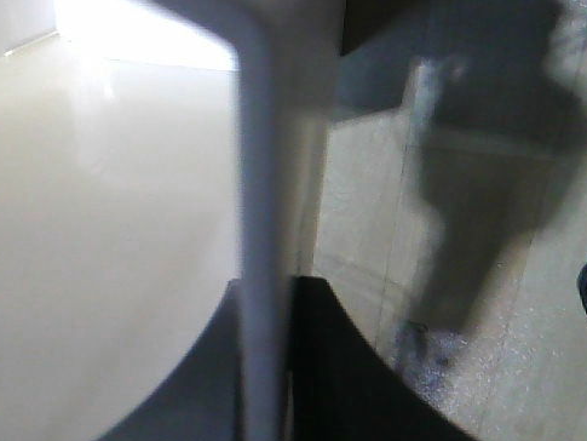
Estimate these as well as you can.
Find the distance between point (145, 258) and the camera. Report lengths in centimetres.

28.4 centimetres.

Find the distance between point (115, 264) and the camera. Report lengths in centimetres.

27.9 centimetres.

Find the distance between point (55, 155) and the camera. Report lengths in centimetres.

37.3 centimetres.

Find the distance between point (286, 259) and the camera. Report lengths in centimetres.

8.8 centimetres.

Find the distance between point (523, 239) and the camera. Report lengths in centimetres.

67.3 centimetres.

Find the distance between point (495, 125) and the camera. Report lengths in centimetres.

63.1 centimetres.

